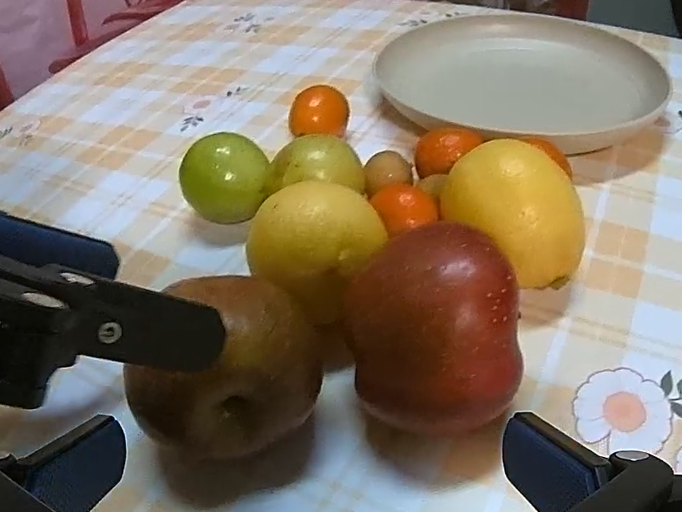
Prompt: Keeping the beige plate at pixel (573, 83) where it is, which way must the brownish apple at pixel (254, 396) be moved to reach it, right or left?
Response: Right

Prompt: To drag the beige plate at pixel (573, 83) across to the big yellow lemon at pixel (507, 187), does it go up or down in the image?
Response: Down

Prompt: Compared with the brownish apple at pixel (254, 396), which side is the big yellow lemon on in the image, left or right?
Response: Right

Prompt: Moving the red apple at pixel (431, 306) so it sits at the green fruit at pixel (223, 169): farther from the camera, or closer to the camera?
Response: Farther

